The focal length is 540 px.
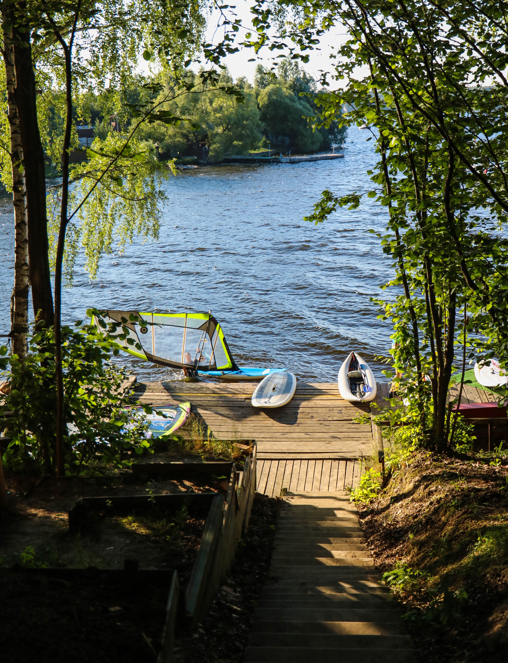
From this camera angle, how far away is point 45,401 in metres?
4.53

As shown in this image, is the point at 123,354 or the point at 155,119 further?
the point at 123,354

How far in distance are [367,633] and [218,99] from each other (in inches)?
1857

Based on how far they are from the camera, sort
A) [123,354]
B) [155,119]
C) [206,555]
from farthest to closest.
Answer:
[123,354], [155,119], [206,555]

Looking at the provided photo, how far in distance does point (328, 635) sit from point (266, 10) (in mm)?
4307

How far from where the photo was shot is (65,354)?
4.59 m

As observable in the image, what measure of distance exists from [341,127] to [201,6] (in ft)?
14.6

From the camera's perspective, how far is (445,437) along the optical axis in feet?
16.6

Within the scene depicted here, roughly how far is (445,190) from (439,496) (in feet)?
7.66

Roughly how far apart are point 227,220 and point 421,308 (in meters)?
29.6

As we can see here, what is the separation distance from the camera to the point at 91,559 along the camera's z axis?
10.8 feet

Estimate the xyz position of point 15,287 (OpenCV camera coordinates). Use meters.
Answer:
(-2.63, -0.48, 5.98)

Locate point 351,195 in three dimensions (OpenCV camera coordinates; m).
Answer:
(0.93, -1.30, 5.18)

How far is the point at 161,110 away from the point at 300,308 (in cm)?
1686

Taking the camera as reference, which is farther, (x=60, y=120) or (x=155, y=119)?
(x=60, y=120)

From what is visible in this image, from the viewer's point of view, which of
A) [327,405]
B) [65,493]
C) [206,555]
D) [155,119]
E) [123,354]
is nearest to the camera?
[206,555]

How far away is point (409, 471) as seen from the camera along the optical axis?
5148 mm

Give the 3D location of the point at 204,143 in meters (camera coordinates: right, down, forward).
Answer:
(-4.55, -17.35, 50.12)

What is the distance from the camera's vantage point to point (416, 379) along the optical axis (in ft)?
16.9

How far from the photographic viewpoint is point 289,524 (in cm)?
574

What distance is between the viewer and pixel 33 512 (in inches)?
163

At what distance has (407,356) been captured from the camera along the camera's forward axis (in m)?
5.18
